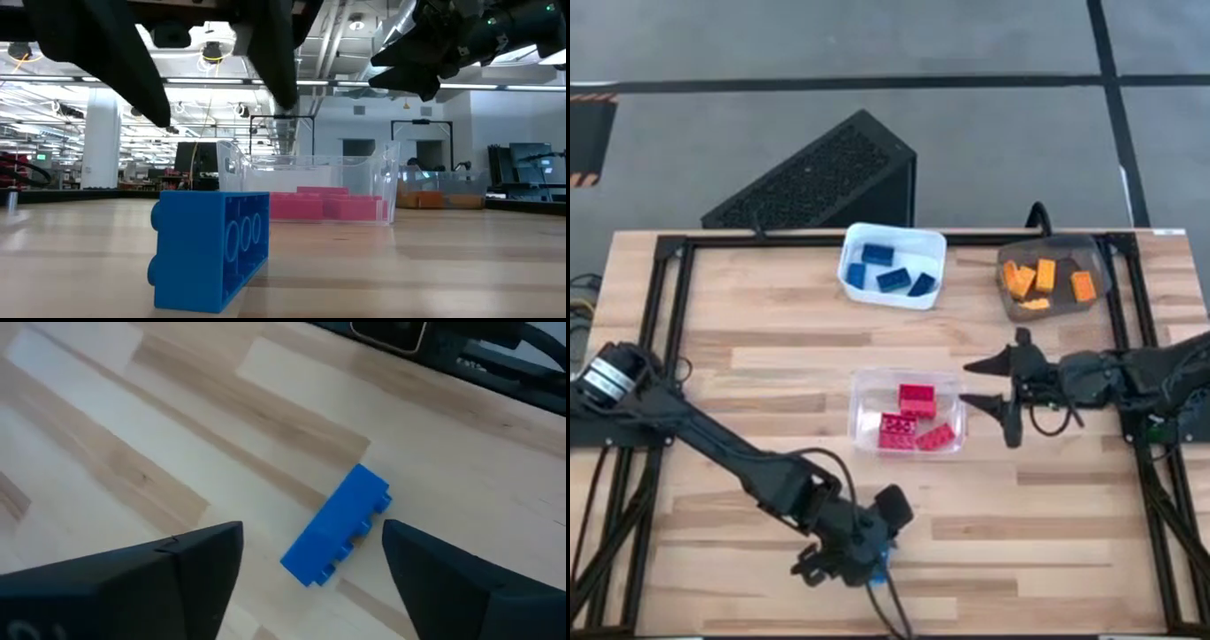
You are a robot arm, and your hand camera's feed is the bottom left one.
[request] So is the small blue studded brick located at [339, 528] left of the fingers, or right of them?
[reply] Right!
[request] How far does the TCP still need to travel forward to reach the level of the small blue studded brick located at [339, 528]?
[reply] Estimated 3 cm.
